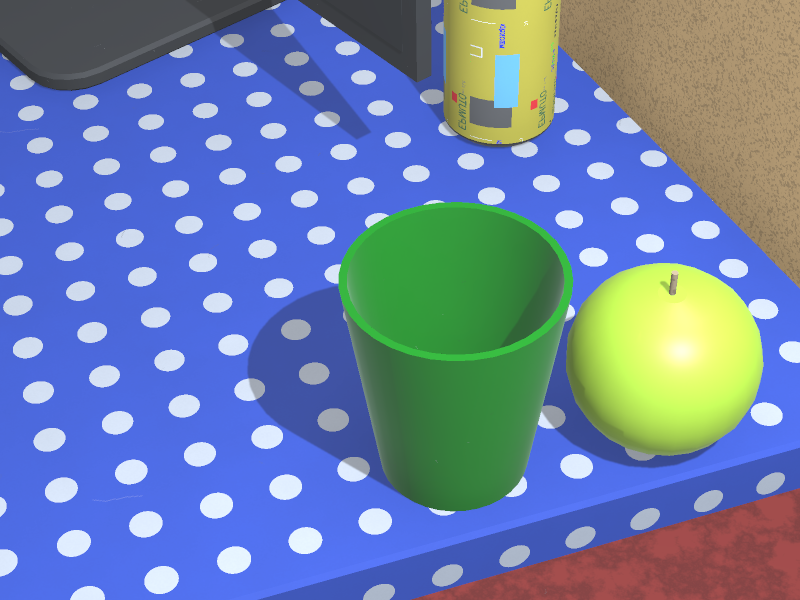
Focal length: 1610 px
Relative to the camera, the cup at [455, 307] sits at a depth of 61cm.
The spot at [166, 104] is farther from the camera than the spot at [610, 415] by 20cm.
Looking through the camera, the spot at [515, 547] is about 61cm away.
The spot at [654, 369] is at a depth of 57cm.
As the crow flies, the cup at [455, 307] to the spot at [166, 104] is 24cm.
